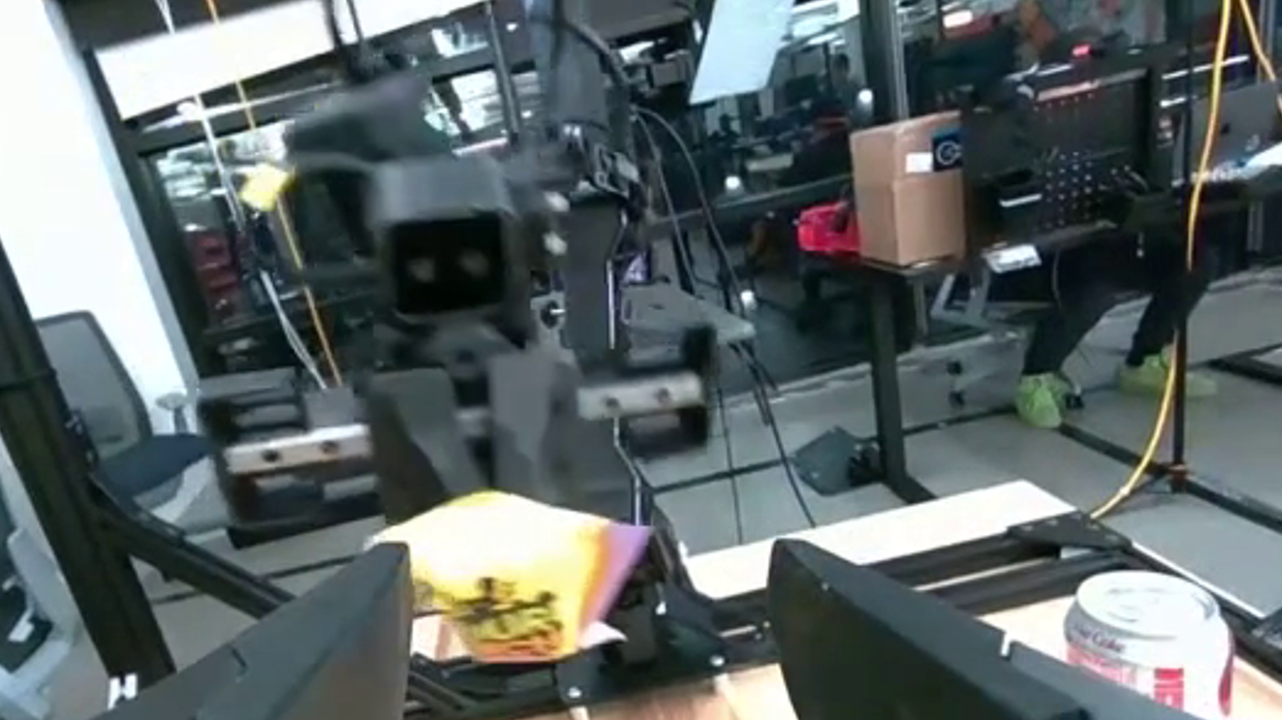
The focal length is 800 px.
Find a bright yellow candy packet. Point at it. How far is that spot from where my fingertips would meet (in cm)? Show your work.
Where the fingertips would meet: pixel (603, 573), depth ~ 10.9 cm
Bright yellow candy packet: pixel (524, 563), depth ~ 18.8 cm
Forward = object depth - fingertip depth = 18.8 - 10.9 = 7.9 cm
Right of the fingertips ~ -1.1 cm
Down from the fingertips ~ 1.1 cm
Straight-line distance = sqrt(forward**2 + right**2 + down**2) = sqrt(7.9**2 + (-1.1)**2 + 1.1**2) = 8.1 cm
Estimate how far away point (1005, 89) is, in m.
1.860
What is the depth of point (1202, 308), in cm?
333.5
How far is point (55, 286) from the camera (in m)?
3.104
